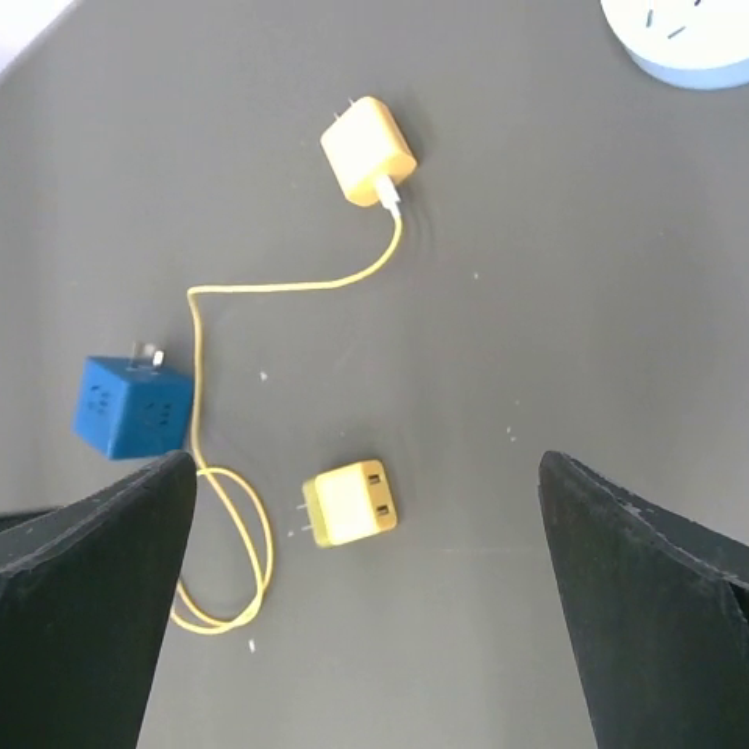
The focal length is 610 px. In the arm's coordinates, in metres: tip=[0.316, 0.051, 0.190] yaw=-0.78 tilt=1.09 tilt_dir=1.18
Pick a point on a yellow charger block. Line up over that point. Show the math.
Yellow charger block: pixel (348, 500)
Going straight down, the gripper lands at: (588, 449)
Offset right in the picture ≈ -0.126 m
Offset up in the picture ≈ -0.029 m
Picture right, in the arm's axes = (cos(yaw), sin(yaw)) = (cos(-0.78), sin(-0.78)) = (0.711, -0.703)
Picture up, in the arm's axes = (-sin(yaw), cos(yaw)) = (0.703, 0.711)
Move = offset right × picture right + offset up × picture up = -0.126 × (0.711, -0.703) + (-0.029) × (0.703, 0.711) = (-0.110, 0.068) m
Target = tip + move = (0.316, 0.051) + (-0.110, 0.068) = (0.206, 0.119) m
Length of the move = √((-0.110)² + 0.068²) = 0.129 m
Lined up before the move (within 0.02 m)? 0.129 ≥ 0.02, so no
